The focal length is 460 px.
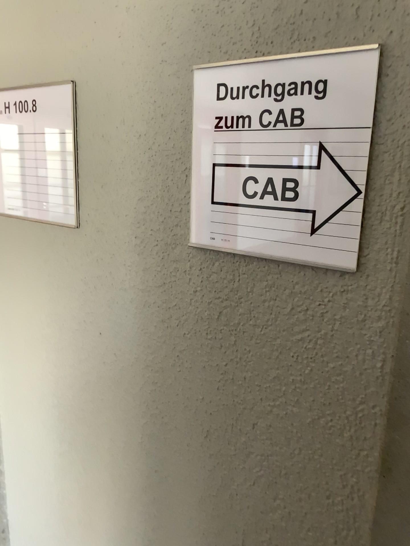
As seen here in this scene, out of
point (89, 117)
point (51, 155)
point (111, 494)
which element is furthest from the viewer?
point (111, 494)

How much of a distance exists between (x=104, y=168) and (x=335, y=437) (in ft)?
1.53

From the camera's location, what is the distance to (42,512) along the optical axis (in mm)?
910

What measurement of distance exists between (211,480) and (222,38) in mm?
563

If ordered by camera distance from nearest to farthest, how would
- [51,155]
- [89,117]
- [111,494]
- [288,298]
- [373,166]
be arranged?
[373,166] → [288,298] → [89,117] → [51,155] → [111,494]

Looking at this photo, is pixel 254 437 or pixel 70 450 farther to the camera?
pixel 70 450

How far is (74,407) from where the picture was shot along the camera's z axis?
31.2 inches

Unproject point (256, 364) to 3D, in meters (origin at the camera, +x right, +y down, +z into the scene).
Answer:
(0.06, 0.12, 0.56)

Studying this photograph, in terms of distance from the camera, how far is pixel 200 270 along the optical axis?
1.93ft

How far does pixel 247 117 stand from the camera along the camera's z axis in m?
0.51

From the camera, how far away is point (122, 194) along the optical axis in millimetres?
646

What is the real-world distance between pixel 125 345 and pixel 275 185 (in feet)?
1.12

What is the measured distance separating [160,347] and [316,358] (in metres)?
0.23

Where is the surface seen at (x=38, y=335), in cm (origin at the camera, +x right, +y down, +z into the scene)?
(-30, 12, 82)

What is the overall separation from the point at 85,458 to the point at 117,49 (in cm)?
66

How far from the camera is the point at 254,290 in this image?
55 centimetres

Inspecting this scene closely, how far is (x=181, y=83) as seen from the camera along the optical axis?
56 cm

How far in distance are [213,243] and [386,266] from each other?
21 cm

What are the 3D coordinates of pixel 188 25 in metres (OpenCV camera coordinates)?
(-0.02, -0.29, 0.54)

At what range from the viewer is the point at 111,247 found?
2.21 feet

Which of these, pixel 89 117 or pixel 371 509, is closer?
pixel 371 509

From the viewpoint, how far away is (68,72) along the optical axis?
2.21 ft

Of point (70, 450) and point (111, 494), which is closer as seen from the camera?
point (111, 494)
